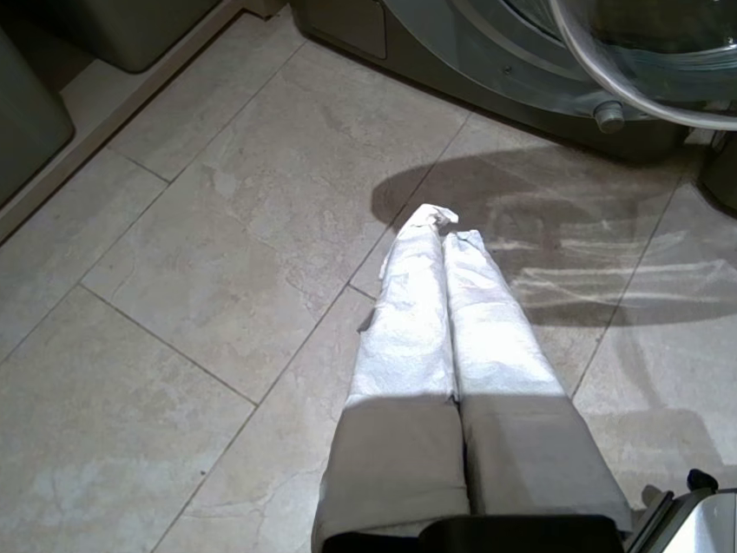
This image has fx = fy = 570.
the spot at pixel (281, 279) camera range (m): 0.810
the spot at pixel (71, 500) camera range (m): 0.702
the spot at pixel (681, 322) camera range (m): 0.731
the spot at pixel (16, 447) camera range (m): 0.740
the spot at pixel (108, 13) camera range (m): 0.841
